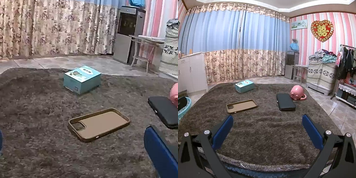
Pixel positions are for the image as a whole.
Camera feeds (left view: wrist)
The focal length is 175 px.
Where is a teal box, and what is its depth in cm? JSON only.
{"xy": [81, 79], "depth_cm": 52.9}
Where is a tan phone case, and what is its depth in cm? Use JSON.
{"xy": [99, 124], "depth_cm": 39.8}
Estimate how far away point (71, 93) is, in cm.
52.8
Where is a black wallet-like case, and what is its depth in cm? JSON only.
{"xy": [168, 112], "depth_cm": 44.8}
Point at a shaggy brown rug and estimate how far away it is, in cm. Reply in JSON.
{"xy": [43, 168], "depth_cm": 26.6}
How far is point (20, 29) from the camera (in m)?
2.343
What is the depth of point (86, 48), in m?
3.071
